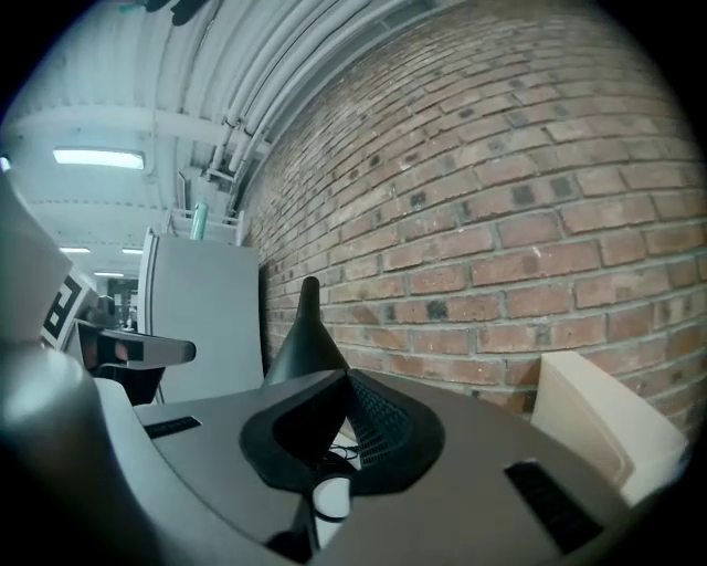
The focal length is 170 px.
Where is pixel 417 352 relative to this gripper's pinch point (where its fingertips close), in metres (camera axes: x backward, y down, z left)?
(-0.212, 0.086, -0.137)

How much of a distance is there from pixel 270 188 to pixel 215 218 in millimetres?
506

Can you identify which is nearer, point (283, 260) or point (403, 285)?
point (403, 285)

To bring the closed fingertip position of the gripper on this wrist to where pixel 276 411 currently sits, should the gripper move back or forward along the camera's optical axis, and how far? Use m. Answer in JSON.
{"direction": "back", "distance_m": 0.052}

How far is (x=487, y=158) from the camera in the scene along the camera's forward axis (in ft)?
0.741

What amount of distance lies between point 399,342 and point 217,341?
733 millimetres

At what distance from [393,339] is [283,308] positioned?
0.535 metres

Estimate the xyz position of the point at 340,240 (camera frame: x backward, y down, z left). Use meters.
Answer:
(-0.479, -0.129, 0.039)

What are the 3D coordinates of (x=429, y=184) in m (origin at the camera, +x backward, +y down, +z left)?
(-0.310, -0.216, -0.162)

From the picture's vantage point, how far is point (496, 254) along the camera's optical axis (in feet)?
0.759

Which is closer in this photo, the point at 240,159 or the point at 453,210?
the point at 453,210

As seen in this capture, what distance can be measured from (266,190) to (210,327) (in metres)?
0.941

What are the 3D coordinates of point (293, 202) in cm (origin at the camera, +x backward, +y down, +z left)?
(-70.3, -37.8, 28.0)

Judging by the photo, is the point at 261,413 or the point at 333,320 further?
the point at 333,320

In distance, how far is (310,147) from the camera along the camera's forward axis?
64.9 cm

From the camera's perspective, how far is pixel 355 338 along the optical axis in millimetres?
429

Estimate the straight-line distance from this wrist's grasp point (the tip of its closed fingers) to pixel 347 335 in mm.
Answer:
352

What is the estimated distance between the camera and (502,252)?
22.5cm

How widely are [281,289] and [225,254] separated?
0.308 m

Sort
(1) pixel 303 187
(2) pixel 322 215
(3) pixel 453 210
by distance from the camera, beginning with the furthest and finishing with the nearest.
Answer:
(1) pixel 303 187
(2) pixel 322 215
(3) pixel 453 210

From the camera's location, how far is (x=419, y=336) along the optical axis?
1.044 ft

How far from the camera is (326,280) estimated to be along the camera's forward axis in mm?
516

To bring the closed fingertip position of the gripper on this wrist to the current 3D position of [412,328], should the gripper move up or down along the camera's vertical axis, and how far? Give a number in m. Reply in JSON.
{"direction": "down", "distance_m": 0.039}

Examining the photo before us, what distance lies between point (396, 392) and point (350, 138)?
2.272ft

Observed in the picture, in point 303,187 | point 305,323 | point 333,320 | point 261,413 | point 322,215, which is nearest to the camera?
point 261,413

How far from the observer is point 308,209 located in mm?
610

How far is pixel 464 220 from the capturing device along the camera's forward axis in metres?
0.267
